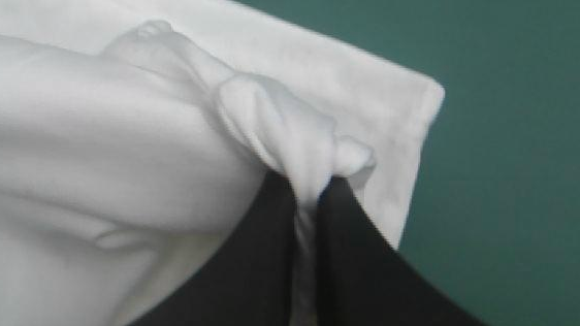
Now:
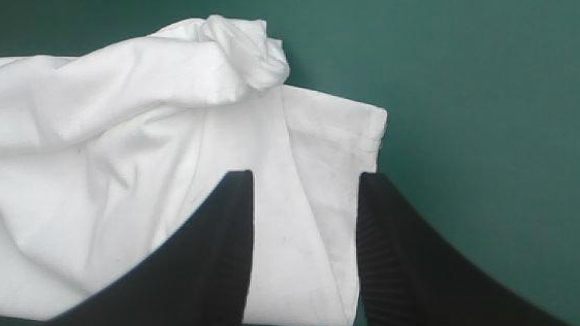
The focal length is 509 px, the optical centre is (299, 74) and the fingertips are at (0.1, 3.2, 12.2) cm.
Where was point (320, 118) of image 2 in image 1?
[356, 85]
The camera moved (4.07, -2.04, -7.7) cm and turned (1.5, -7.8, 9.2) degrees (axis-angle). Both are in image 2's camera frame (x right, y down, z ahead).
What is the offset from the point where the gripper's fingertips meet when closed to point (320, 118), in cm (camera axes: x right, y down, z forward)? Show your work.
Same point in image 1: (356, 85)
Lens distortion: small
Corrected for the turn = (356, 85) rotated by (-1.5, 7.8, -9.2) degrees = (430, 84)
Parallax in x = 430 − 320 = 110 px
Pixels from centre = 430 − 299 = 131 px
Depth = (focal length × move right − pixels from centre × move ahead) ÷ parallax = (509 × 4.07 − 131 × (-7.7)) ÷ 110 = (2071.63 − (-1008.7)) ÷ 110 = 3080.33 ÷ 110 = 28.0 cm
Right of the camera = (x − centre x) × depth ÷ focal length = (320 − 299) × 28.0 ÷ 509 = 1.2 cm
Down from the camera = (y − centre y) × depth ÷ focal length = (118 − 74) × 28.0 ÷ 509 = 2.4 cm
From the fingertips = (right, down, depth) − fingertips = (1.2, 2.4, 28.0) − (0.1, 3.2, 12.2) = (1.1, -0.8, 15.8) cm
Between the fingers? no
